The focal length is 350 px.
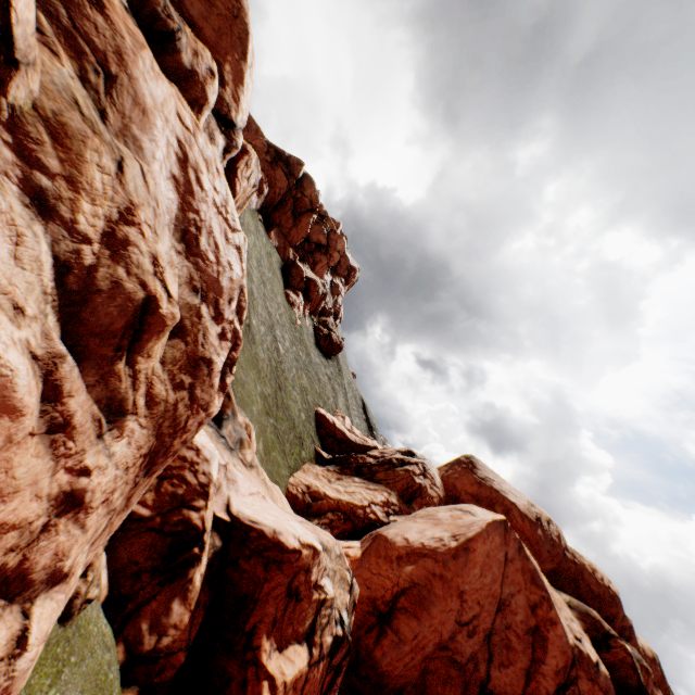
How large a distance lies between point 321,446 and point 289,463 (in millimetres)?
9778

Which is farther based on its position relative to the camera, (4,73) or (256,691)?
(256,691)

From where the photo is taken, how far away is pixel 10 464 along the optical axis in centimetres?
232

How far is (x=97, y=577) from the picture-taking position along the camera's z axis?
578 centimetres

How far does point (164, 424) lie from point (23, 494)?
62.4 inches

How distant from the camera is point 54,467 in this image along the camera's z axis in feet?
8.95

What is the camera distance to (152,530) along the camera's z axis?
25.4 ft

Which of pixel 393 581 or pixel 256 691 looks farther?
pixel 393 581

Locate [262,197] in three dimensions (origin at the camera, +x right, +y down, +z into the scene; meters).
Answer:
(-11.64, -20.53, 47.44)

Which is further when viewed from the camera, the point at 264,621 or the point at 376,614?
the point at 376,614

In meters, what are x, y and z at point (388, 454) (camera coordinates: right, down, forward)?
(4.46, 11.73, 38.09)

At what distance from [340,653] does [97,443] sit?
13.1m

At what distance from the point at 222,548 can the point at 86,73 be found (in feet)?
32.7

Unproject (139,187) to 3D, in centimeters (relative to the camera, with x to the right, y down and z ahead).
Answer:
(-194, -149, 323)

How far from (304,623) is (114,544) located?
6476 mm

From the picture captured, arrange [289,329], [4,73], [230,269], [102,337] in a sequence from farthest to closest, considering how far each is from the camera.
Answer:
[289,329] > [230,269] > [102,337] > [4,73]

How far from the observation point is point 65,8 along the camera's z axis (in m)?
2.79

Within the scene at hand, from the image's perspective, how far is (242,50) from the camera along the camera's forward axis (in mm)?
7227

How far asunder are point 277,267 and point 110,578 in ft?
160

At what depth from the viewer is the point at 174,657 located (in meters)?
7.26

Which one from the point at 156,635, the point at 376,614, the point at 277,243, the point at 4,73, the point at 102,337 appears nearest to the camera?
the point at 4,73

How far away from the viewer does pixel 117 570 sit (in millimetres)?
7105

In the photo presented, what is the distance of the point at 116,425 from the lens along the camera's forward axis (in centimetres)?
344
